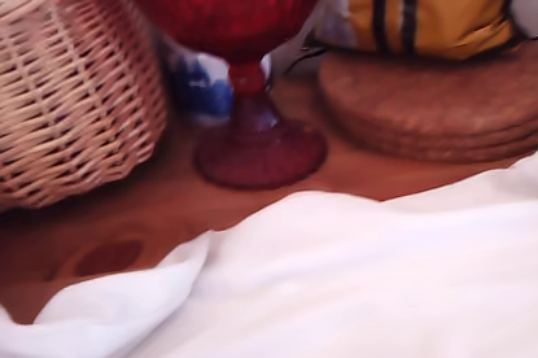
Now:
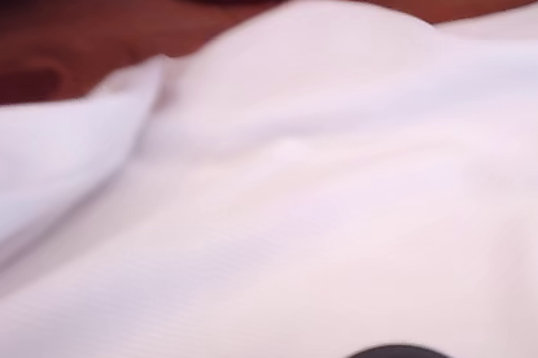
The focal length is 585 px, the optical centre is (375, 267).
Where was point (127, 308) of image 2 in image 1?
out of view
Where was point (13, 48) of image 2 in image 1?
[112, 227]
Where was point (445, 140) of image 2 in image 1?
[386, 278]
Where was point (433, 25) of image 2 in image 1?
[392, 197]
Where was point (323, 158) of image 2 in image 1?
[307, 293]
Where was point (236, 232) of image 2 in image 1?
[250, 341]
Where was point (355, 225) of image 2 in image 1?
[325, 334]
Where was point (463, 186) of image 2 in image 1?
[396, 307]
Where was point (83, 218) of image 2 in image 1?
[160, 335]
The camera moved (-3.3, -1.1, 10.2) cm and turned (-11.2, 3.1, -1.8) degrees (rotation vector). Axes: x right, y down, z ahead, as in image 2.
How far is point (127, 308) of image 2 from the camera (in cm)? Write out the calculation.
Same point in image 1: out of view, so can't triangulate
Depth by eye ≈ 14.3 cm
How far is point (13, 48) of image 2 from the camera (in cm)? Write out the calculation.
Same point in image 1: (112, 227)
Lens distortion: small
Without the rotation = (112, 227) rotated by (11.2, -3.1, 1.8) degrees = (66, 97)
Disparity in x = 66 - 13 = 53 px
Pixels from centre = 66 - 375 = -309 px
Depth = (focal length * move right - pixels from centre * move ahead) / disparity = (585 * (-3.3) - (-309) * 10.2) / 53 = (-1930.5 - (-3151.8)) / 53 = 1221.3 / 53 = 23.0 cm
